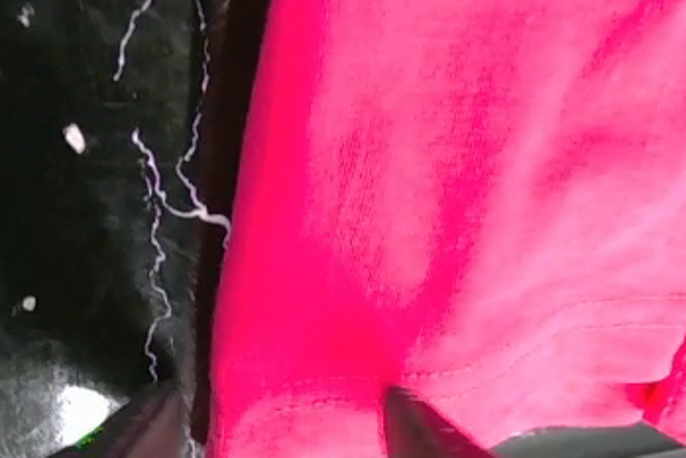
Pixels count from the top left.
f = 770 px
does the gripper need to shift right to line up with the red cloth at <578, 171>
Reply YES or NO.

YES

How far from the camera would you say the red cloth at <578, 171> is? Answer in m. Tell me briefly.

Along the camera's viewing axis, the red cloth at <578, 171> is 0.145 metres out.

